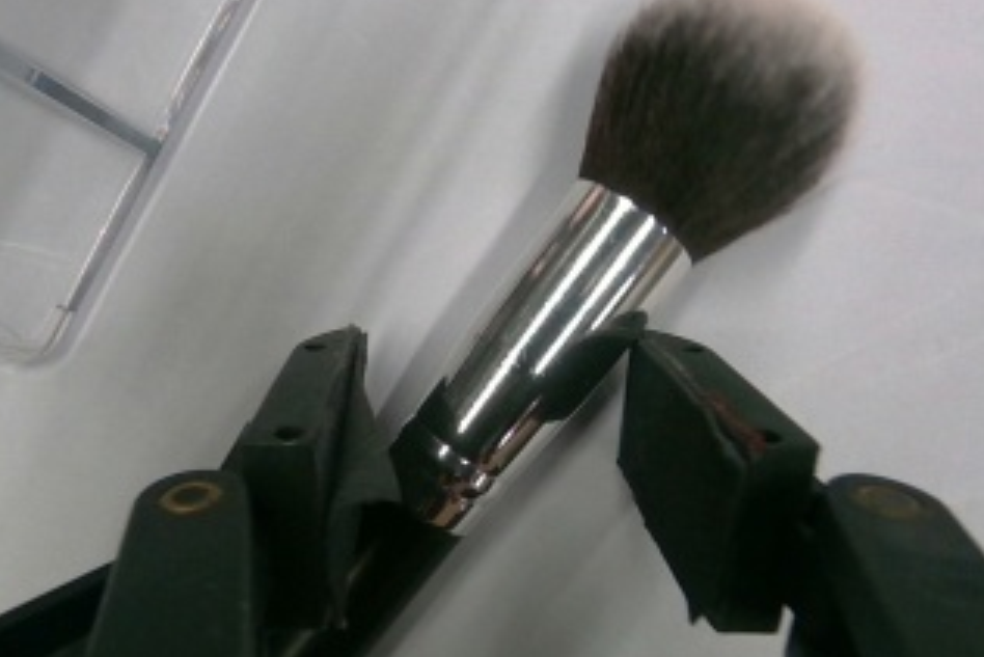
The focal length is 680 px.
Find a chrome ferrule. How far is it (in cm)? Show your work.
Pixel: (611, 263)
Edges: (406, 495), (642, 213)
Apparent span = sqrt((642 - 406)^2 + (495 - 213)^2) = 368 px
Real span ≈ 4.7 cm
Depth = focal length * real span / apparent span = 680 * 4.7 / 368 = 8.7 cm
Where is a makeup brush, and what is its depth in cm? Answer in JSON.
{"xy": [723, 98], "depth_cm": 8.5}
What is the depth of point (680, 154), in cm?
8.6
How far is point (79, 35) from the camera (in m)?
0.112
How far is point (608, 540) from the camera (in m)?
0.107
